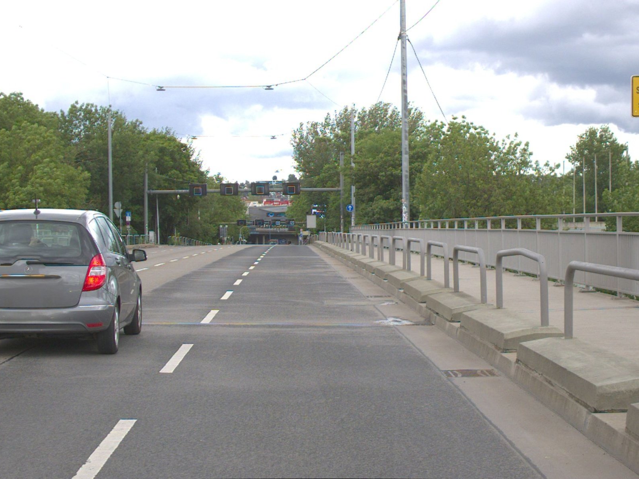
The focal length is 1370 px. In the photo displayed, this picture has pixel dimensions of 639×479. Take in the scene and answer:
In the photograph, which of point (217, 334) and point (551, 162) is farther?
point (551, 162)

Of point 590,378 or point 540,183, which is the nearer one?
point 590,378

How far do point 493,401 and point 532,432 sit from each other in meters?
1.52

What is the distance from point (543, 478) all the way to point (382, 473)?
0.93m

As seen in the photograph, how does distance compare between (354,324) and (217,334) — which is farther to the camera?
(354,324)

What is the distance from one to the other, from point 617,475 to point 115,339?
22.6 ft

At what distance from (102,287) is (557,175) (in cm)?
5292

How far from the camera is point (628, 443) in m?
8.55

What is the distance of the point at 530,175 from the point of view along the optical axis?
6469 cm

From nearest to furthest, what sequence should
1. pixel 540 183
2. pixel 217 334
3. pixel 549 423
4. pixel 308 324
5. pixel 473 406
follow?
pixel 549 423 → pixel 473 406 → pixel 217 334 → pixel 308 324 → pixel 540 183

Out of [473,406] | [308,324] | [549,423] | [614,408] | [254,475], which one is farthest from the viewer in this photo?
[308,324]

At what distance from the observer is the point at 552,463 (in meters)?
8.35

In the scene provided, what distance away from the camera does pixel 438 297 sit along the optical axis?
21.5 m

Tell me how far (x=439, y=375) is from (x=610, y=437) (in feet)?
12.7

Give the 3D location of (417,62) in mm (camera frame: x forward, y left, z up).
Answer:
(64003, -4605, 8218)

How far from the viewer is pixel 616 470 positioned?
818cm

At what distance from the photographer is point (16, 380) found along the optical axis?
12158 millimetres

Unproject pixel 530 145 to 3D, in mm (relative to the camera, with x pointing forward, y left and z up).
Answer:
(65093, -10047, 4469)

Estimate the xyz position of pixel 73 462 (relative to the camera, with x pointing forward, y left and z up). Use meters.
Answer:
(8.29, 1.49, -1.34)

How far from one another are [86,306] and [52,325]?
1.21 feet

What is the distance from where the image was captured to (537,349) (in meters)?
12.2

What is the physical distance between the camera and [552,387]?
11105 mm

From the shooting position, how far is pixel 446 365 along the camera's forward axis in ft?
44.8
